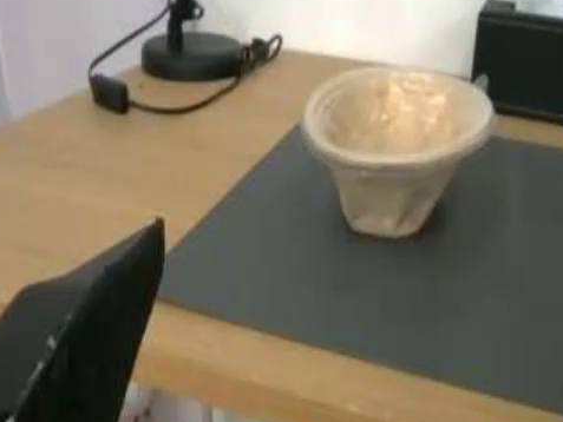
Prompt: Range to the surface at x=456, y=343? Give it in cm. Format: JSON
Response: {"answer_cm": 34.5}

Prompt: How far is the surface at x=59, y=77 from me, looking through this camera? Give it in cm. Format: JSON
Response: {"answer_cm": 113.6}

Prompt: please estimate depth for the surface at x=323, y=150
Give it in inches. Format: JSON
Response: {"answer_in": 15.9}

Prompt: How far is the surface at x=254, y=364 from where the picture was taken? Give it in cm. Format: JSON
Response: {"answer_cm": 33.8}

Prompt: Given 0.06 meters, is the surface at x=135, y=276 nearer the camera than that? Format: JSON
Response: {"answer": false}

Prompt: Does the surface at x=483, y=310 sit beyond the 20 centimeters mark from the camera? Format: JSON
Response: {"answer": true}

